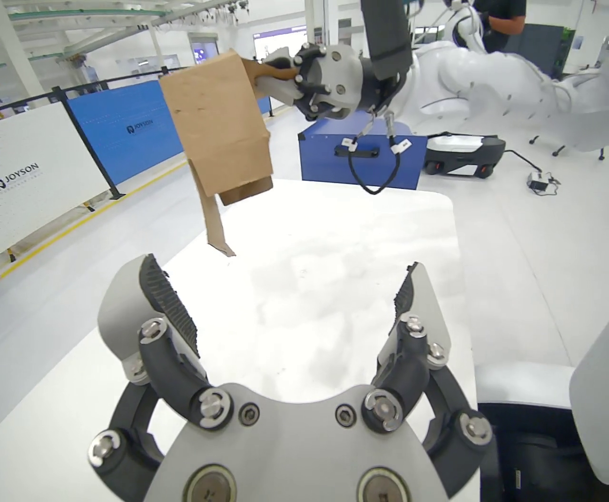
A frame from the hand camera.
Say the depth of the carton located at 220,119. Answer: 20.3 cm.
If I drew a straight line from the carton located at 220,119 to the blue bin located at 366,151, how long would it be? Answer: 59.5 cm.
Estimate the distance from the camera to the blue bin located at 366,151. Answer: 68.9 cm.
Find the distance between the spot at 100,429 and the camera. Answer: 27.0 cm.
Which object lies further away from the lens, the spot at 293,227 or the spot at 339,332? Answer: The spot at 293,227.
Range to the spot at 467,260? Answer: 134.5 cm.
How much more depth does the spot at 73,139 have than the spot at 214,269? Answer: 168.1 cm.
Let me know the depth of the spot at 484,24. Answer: 146.5 cm.
